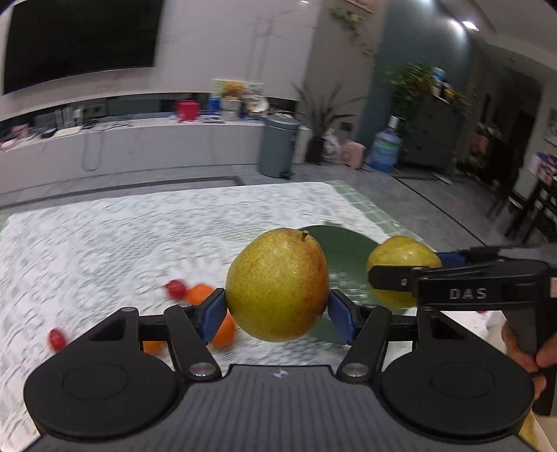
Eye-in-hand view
> Locate a dark green plate with one point.
(x=343, y=250)
